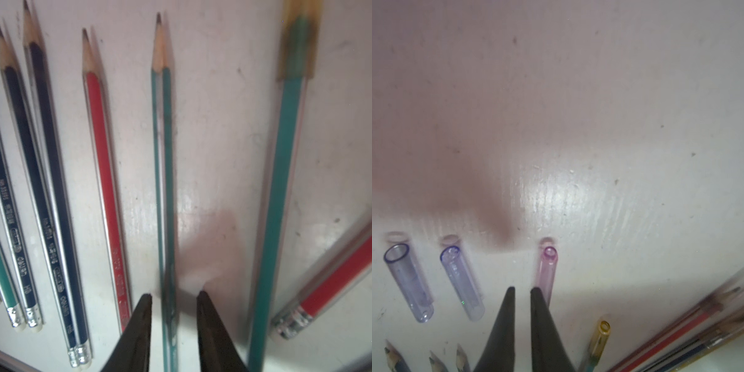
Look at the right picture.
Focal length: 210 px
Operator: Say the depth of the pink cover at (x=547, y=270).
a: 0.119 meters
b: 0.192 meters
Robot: a
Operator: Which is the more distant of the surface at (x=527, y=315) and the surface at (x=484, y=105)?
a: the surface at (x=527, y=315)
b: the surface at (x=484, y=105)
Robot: a
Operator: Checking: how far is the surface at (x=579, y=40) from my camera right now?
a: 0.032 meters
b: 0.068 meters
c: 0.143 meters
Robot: b
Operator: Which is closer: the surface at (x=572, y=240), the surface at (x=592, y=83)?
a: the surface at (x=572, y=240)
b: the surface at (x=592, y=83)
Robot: b
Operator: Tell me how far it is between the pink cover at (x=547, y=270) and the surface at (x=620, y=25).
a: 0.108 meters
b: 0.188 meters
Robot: a
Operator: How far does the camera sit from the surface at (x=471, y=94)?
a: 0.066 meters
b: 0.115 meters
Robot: a
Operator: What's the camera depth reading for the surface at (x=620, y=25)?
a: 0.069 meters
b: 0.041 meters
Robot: a
